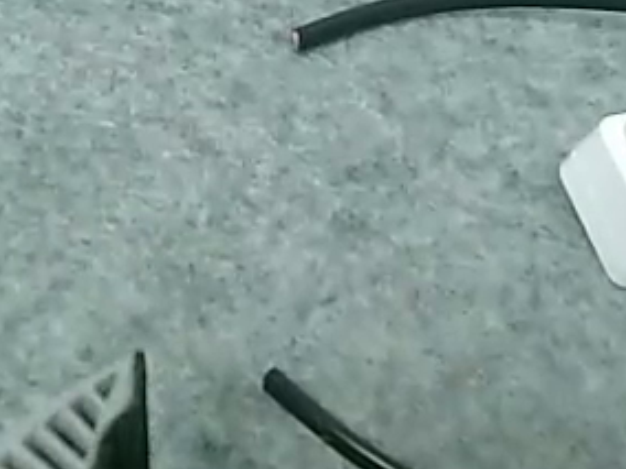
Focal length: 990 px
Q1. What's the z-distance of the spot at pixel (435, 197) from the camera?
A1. I'd estimate 19.6 centimetres.

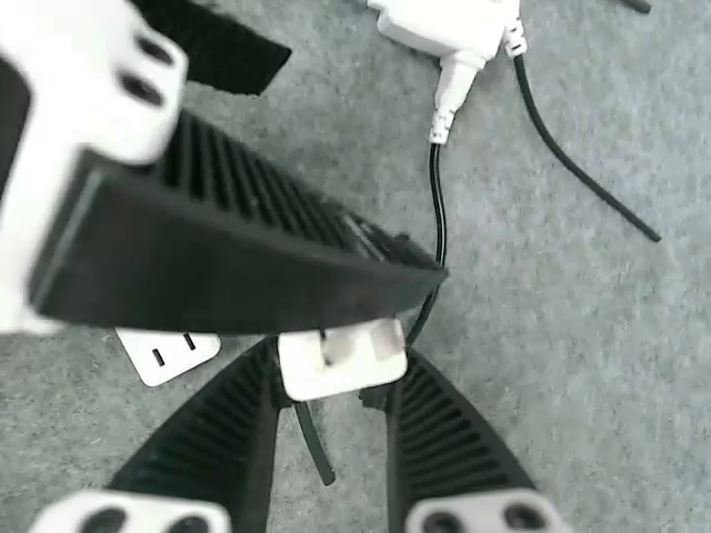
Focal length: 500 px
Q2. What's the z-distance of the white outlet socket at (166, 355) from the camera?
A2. I'd estimate 18.4 centimetres.

